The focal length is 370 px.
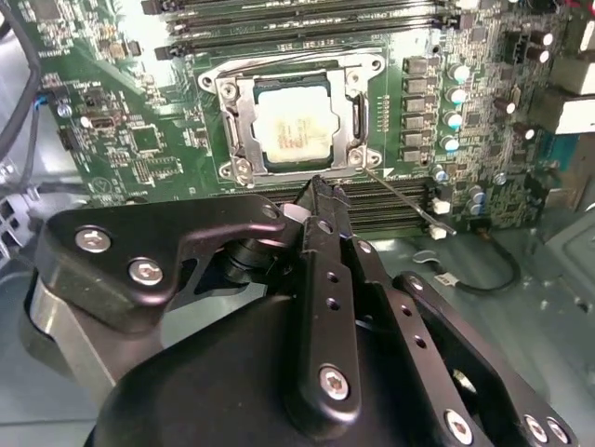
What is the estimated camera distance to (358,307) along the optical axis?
0.342ft

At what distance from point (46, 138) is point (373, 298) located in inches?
9.52

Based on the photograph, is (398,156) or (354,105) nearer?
(354,105)

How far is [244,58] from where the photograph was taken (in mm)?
197

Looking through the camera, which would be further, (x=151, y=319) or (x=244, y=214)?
(x=244, y=214)

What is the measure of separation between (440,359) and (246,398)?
0.146 feet

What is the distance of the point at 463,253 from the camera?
246mm

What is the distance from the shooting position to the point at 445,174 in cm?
22.8

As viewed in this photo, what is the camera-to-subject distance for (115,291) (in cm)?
6.4

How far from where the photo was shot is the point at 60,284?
6.6 centimetres

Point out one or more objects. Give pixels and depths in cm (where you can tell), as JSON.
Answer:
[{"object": "thin wire locking lever", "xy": [404, 197]}, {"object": "cpu cover", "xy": [240, 122], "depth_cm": 21.2}]

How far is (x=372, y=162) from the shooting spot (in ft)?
0.757

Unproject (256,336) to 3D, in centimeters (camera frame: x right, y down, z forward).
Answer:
(-0.8, 2.3, 7.3)

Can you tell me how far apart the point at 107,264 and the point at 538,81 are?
0.771 ft

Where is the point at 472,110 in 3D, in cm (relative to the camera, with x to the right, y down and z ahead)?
(10.3, -6.5, 21.4)

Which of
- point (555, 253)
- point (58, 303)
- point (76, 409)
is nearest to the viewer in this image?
point (58, 303)

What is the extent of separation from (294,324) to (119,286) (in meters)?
0.035

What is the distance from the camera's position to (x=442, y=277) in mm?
230
